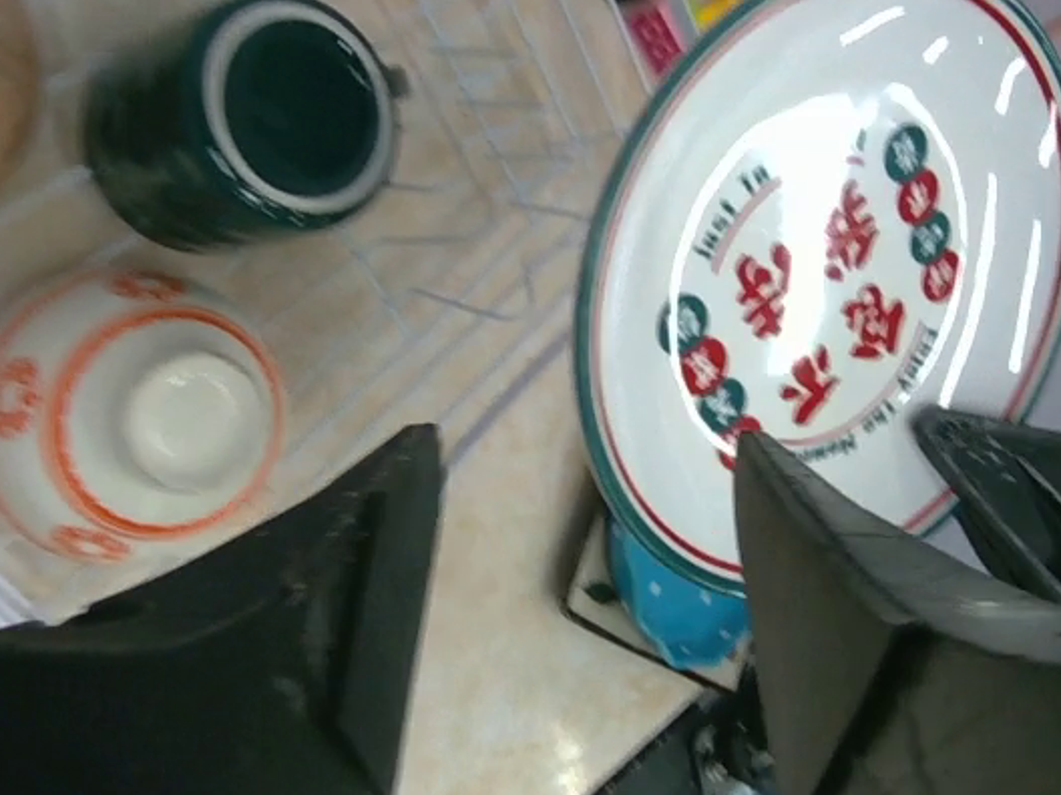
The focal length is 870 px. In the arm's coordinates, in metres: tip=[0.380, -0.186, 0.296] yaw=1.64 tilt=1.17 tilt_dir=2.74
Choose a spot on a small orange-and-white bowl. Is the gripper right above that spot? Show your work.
Small orange-and-white bowl: at (119, 410)
Going straight down, the gripper lands at: (152, 438)
Offset right in the image ~ -0.009 m
Offset up in the image ~ 0.010 m
Image right, in the arm's axes = (cos(yaw), sin(yaw)) = (cos(1.64), sin(1.64)) = (-0.069, 0.998)
Image up, in the arm's axes = (-sin(yaw), cos(yaw)) = (-0.998, -0.069)
Move = offset right * image right + offset up * image up = -0.009 * (-0.069, 0.998) + 0.010 * (-0.998, -0.069) = (-0.009, -0.010) m
Target = tip + move = (0.380, -0.186) + (-0.009, -0.010) = (0.371, -0.196) m
Length of the move = sqrt((-0.009)**2 + (-0.010)**2) = 0.013 m
Lined up (within 0.02 m)? 0.013 < 0.02, so yes
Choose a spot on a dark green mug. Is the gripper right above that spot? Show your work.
Dark green mug: at (238, 119)
Going straight down, the gripper lands at: (152, 438)
Offset right in the image ~ 0.009 m
Offset up in the image ~ 0.102 m
Image right, in the arm's axes = (cos(yaw), sin(yaw)) = (cos(1.64), sin(1.64)) = (-0.069, 0.998)
Image up, in the arm's axes = (-sin(yaw), cos(yaw)) = (-0.998, -0.069)
Move = offset right * image right + offset up * image up = 0.009 * (-0.069, 0.998) + 0.102 * (-0.998, -0.069) = (-0.102, 0.002) m
Target = tip + move = (0.380, -0.186) + (-0.102, 0.002) = (0.278, -0.184) m
Length of the move = sqrt((-0.102)**2 + 0.002**2) = 0.102 m
Lined up (within 0.02 m)? 0.102 >= 0.02, so no
